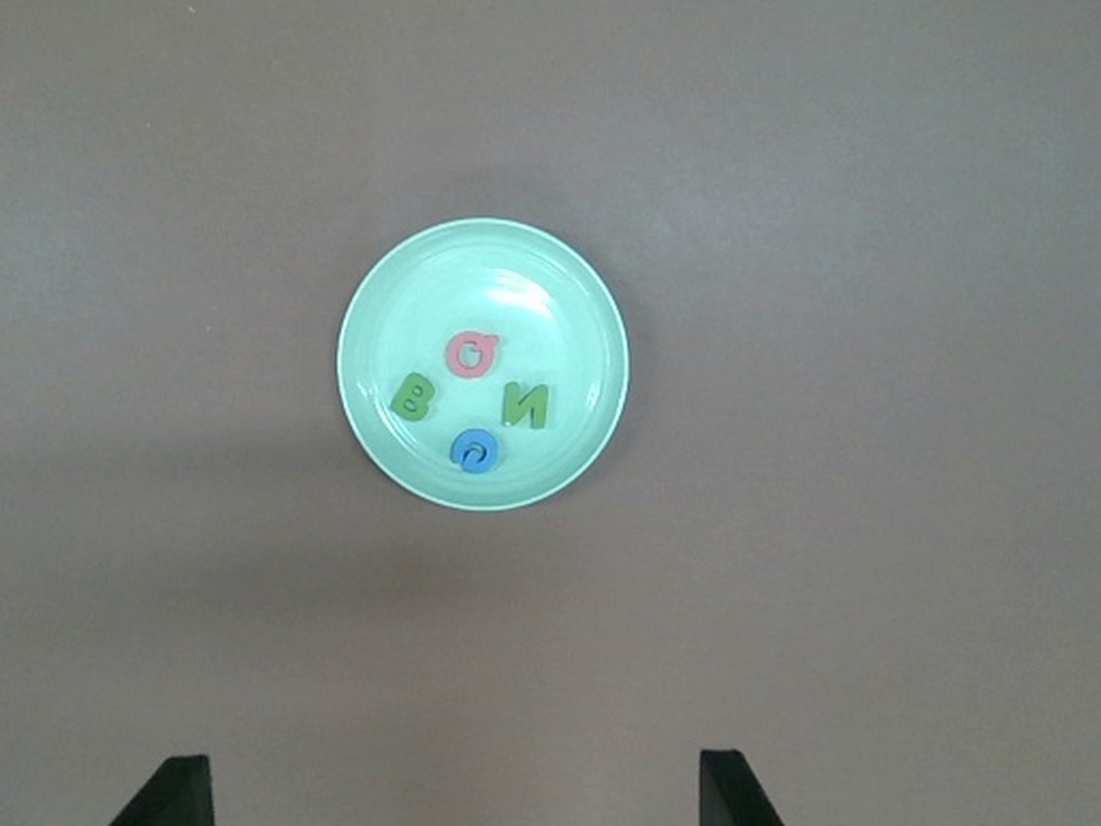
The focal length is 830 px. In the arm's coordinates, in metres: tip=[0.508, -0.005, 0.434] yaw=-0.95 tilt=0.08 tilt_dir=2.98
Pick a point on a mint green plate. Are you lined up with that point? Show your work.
Mint green plate: at (485, 351)
Going straight down, the gripper lands at: (521, 447)
Error right in the picture ≈ -0.025 m
Error up in the picture ≈ 0.068 m
Picture right, in the arm's axes = (cos(yaw), sin(yaw)) = (cos(-0.95), sin(-0.95)) = (0.582, -0.813)
Picture up, in the arm's axes = (-sin(yaw), cos(yaw)) = (0.813, 0.582)
Move = error right × picture right + error up × picture up = -0.025 × (0.582, -0.813) + 0.068 × (0.813, 0.582) = (0.041, 0.060) m
Target = tip + move = (0.508, -0.005) + (0.041, 0.060) = (0.549, 0.055) m
Distance to move = √(0.041² + 0.060²) = 0.073 m
Lined up (within 0.02 m)? 0.073 ≥ 0.02, so no
